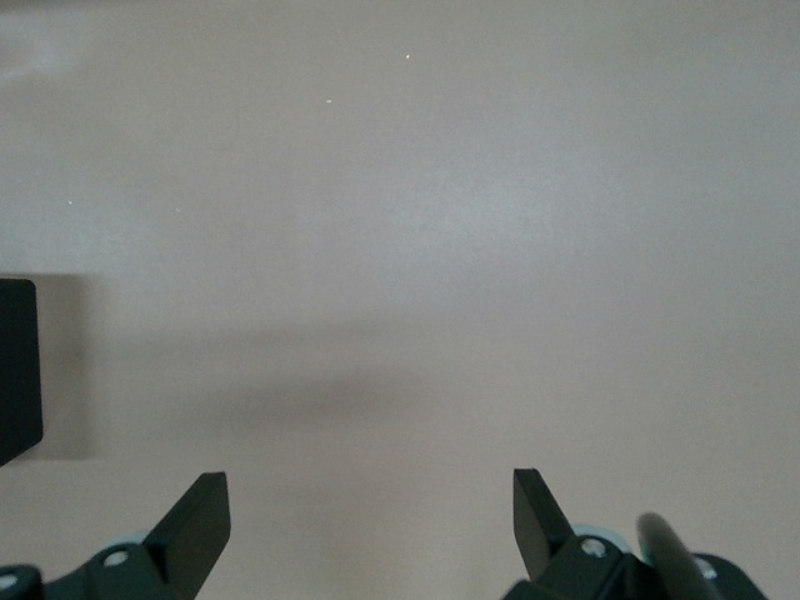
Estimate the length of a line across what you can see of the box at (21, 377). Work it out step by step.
True size ≈ 21.7 cm
Endpoints: (21, 279), (21, 453)
Size in the image = 453 - 279 = 174 px
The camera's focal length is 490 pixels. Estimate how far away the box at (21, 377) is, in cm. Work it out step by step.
Distance = focal length * true size / size in the image = 490 * 21.7 / 174 = 61.1 cm
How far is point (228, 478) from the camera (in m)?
0.657
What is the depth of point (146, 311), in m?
0.639
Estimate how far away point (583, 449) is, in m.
0.649
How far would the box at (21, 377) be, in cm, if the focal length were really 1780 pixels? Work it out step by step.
Distance = focal length * true size / size in the image = 1780 * 21.7 / 174 = 222.0 cm
